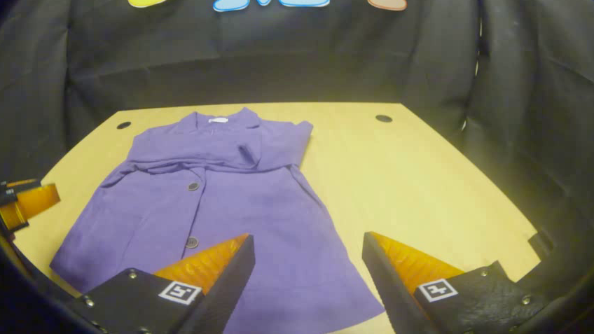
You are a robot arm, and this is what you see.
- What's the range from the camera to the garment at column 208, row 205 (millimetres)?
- 317 millimetres
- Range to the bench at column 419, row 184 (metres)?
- 0.368 metres
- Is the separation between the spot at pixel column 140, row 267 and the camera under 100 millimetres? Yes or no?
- no
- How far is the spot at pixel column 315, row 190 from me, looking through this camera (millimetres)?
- 364 millimetres
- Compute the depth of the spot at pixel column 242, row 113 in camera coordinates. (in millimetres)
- 565 millimetres
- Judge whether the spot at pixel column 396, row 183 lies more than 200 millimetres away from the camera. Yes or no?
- yes
